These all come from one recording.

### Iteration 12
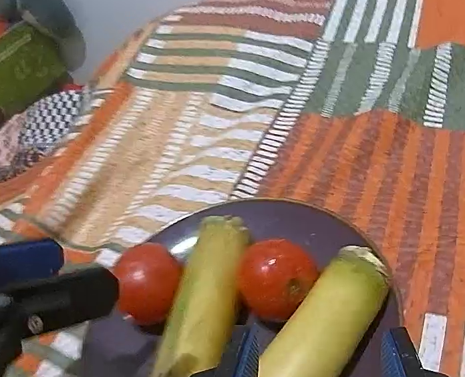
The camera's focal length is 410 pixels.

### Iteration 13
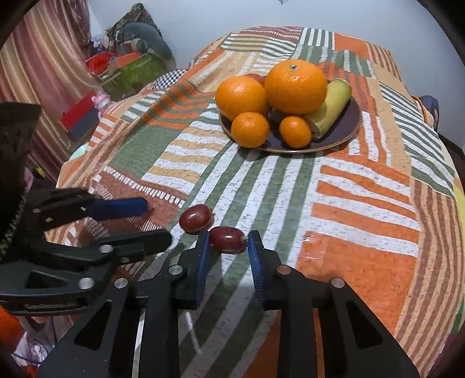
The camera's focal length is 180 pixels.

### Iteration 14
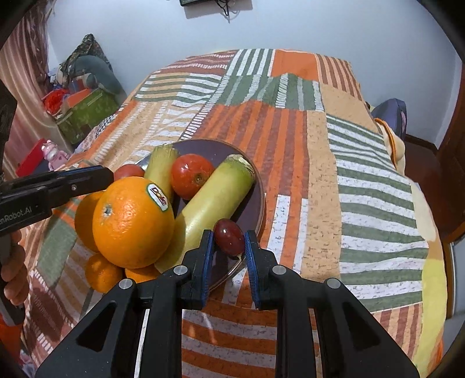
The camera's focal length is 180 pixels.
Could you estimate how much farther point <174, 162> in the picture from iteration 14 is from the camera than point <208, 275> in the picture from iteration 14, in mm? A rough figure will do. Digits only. 108
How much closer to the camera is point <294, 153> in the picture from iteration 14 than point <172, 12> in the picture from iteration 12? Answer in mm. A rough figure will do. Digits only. 317
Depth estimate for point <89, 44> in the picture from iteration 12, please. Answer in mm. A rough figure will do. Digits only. 1540
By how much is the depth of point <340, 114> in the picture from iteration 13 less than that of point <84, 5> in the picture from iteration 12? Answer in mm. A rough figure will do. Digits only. 1238
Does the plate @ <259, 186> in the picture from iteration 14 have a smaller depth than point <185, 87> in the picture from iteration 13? Yes
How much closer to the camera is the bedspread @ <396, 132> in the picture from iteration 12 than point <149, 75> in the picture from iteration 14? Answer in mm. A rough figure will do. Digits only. 53
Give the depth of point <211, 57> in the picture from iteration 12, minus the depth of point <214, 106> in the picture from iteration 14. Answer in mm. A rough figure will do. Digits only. 143
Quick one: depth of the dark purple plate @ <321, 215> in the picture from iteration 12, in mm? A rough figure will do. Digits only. 259
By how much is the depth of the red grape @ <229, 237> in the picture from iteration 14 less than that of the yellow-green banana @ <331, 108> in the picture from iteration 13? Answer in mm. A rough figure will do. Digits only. 40
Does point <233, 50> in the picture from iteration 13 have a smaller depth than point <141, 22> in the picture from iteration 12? Yes
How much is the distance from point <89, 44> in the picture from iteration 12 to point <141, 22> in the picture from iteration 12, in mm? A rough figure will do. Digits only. 275
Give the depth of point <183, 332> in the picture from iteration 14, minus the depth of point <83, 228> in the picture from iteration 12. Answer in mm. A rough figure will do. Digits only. -250
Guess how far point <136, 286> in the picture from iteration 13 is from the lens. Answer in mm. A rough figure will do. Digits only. 66
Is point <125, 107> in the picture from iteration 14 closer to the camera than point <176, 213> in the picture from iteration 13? No
